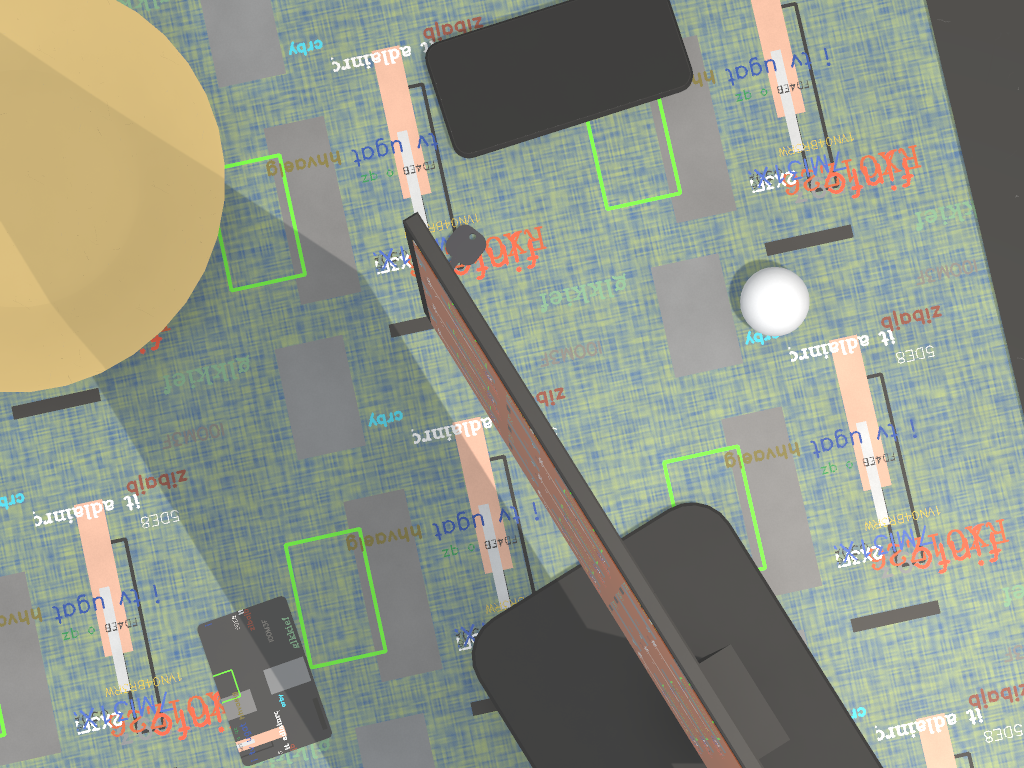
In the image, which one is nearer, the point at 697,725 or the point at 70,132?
the point at 697,725

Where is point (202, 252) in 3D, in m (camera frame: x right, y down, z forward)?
(-0.178, -0.076, 1.963)

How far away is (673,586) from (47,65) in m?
0.474

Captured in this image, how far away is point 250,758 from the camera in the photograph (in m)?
1.954

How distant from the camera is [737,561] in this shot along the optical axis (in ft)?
6.415

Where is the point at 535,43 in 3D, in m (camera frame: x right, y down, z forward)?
(0.014, -0.199, 1.989)

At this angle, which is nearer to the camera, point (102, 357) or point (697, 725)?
point (697, 725)

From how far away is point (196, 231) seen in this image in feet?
6.455

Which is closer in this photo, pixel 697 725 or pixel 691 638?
pixel 697 725

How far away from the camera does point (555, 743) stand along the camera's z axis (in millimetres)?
1945

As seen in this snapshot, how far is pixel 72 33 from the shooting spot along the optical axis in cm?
198.6

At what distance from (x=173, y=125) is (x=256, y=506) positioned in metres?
0.226

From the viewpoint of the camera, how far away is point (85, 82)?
1991 mm

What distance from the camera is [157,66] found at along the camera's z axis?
6.490 ft

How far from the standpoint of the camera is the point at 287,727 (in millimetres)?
1956

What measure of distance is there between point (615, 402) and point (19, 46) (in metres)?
0.405

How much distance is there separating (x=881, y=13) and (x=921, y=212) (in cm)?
12.0
